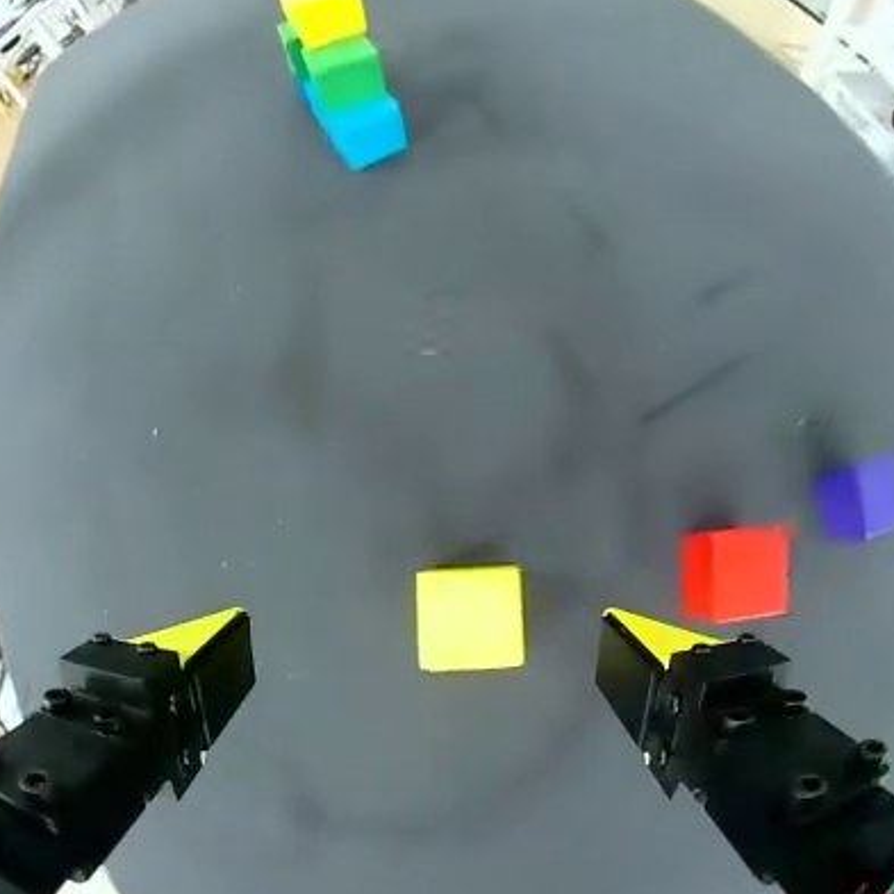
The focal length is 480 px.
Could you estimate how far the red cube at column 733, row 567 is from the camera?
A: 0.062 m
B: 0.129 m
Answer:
B: 0.129 m
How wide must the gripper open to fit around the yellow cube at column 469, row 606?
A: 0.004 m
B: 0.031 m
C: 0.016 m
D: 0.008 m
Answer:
B: 0.031 m
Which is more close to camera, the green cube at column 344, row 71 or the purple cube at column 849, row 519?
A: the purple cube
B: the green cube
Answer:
A: the purple cube
